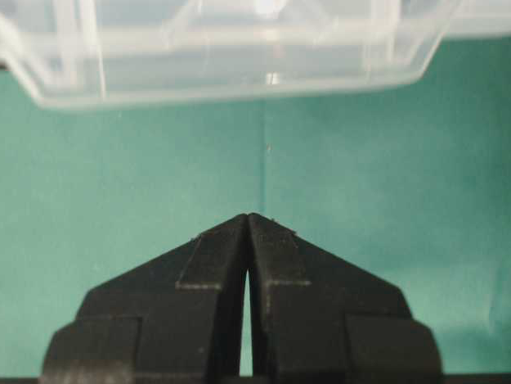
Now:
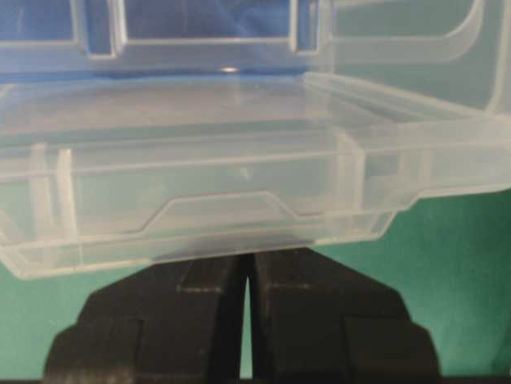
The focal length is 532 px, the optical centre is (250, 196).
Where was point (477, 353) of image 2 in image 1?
out of view
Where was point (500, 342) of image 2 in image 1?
out of view
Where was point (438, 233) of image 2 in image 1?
[491, 129]
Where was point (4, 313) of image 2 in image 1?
[49, 225]
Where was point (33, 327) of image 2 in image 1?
[78, 238]
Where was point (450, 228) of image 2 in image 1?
[504, 123]
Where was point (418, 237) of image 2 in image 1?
[470, 134]
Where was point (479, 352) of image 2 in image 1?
out of view
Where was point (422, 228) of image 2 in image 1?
[474, 124]
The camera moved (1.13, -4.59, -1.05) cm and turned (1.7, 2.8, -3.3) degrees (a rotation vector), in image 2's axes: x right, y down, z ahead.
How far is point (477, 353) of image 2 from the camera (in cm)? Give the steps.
In image 1: out of view, so can't triangulate
Depth by eye ≈ 37.0 cm
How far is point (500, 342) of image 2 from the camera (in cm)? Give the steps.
In image 1: out of view, so can't triangulate
Depth by eye ≈ 37.2 cm
